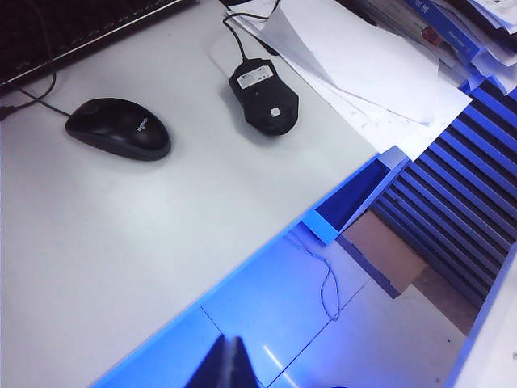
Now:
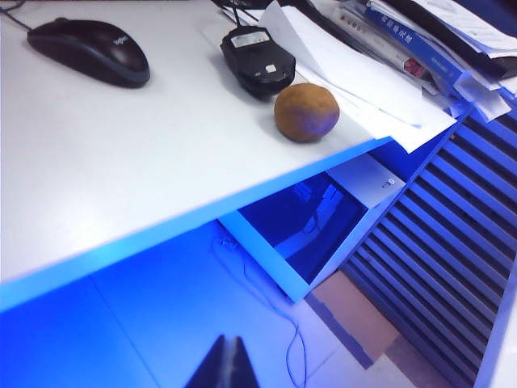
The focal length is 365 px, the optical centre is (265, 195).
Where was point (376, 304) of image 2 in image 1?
[404, 239]
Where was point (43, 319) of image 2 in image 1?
hidden
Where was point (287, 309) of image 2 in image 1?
[321, 251]
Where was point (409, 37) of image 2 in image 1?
[425, 7]
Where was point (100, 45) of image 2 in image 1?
[127, 132]
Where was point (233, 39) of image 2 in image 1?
[239, 79]
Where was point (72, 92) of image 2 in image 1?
[113, 180]
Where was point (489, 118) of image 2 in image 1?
[507, 91]
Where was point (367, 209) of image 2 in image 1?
[390, 170]
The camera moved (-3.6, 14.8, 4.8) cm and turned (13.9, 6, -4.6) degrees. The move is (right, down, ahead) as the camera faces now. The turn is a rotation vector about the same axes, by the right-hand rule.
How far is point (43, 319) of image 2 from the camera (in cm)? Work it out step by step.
In image 1: hidden, so can't triangulate
Estimated depth ≈ 88.5 cm
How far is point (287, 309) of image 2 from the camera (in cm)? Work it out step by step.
In image 1: (321, 251)
Lens distortion: small
Without the rotation = (321, 251) rotated by (-13.9, -6, 4.6) degrees = (276, 349)
Shift in y = 349 - 309 = 40 px
Pixels from centre = 349 - 195 = 154 px
Depth = (focal length × move down - pixels from centre × move ahead) / shift = (365 × 14.8 - 154 × 4.8) / 40 = (5402 - 739.2) / 40 = 4662.8 / 40 = 116.6 cm
